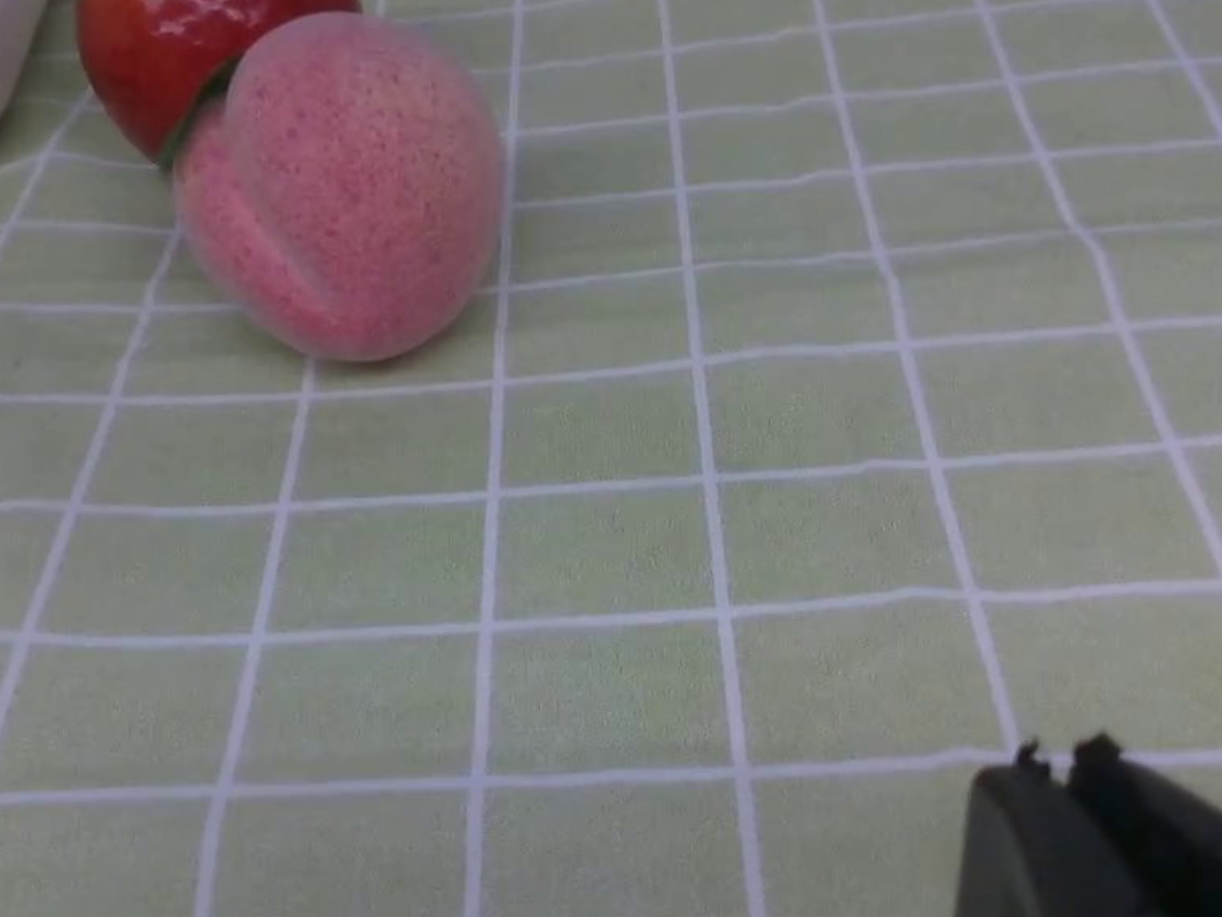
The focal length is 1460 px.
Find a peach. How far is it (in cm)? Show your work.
Pixel: (338, 174)
Edge pixels: (252, 319), (445, 57)
Apparent span = sqrt((445 - 252)**2 + (319 - 57)**2) = 325 px
True span ~ 7.6 cm
Depth = focal length * true span / apparent span = 1460 * 7.6 / 325 = 34.1 cm
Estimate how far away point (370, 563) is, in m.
0.320
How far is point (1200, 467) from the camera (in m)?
0.308
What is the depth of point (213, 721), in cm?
29.3
